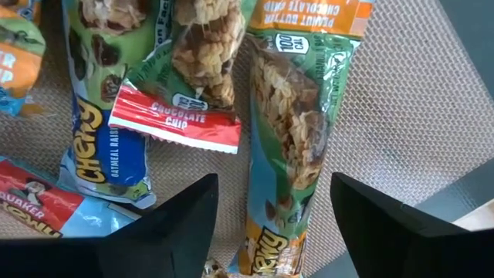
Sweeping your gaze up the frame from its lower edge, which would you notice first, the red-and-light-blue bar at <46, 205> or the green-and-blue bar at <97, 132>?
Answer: the red-and-light-blue bar
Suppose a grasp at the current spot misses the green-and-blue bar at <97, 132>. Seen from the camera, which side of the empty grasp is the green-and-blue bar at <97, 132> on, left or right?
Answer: left
